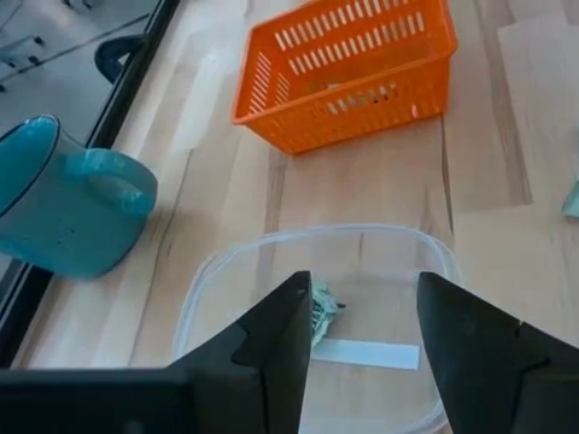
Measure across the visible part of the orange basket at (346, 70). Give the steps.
Physical size: about 15.2 cm
Edge pixels: (236, 96), (455, 35)
Apparent size = sqrt((455 - 236)^2 + (96 - 35)^2) = 227 px
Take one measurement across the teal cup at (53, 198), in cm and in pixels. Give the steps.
Physical size: about 9.5 cm
Edge pixels: (21, 259), (81, 146)
Apparent size = sqrt((81 - 21)^2 + (259 - 146)^2) = 128 px
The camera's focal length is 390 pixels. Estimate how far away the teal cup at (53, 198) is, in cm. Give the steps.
Depth = focal length * physical size / apparent size = 390 * 9.5 / 128 = 28.9 cm
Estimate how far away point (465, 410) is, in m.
0.077
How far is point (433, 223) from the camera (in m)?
0.233
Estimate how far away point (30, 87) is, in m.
2.819
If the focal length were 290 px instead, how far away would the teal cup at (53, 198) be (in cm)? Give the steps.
Depth = focal length * physical size / apparent size = 290 * 9.5 / 128 = 21.5 cm
